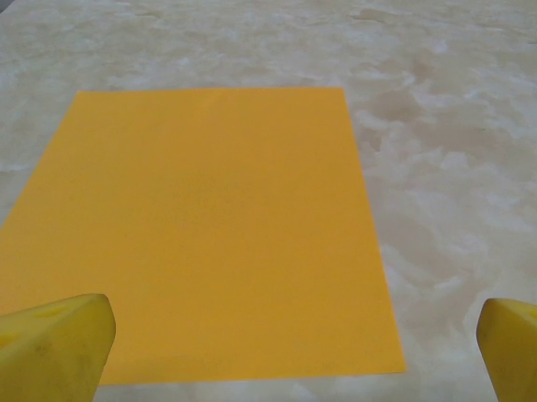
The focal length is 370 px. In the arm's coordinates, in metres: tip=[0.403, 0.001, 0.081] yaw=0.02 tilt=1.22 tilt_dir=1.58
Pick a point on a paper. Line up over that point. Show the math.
Paper: at (210, 208)
Where the gripper would land: (289, 388)
Error right in the picture ≈ -0.044 m
Error up in the picture ≈ 0.089 m
Picture right, in the arm's axes = (cos(yaw), sin(yaw)) = (cos(0.02), sin(0.02)) = (1.000, 0.020)
Picture up, in the arm's axes = (-sin(yaw), cos(yaw)) = (-0.020, 1.000)
Move = error right · picture right + error up · picture up = -0.044 · (1.000, 0.020) + 0.089 · (-0.020, 1.000) = (-0.046, 0.088) m
New position = tip + move = (0.403, 0.001) + (-0.046, 0.088) = (0.357, 0.089) m
Length of the move = √((-0.046)² + 0.088²) = 0.099 m
Lined up before the move (within 0.02 m)? 0.099 ≥ 0.02, so no
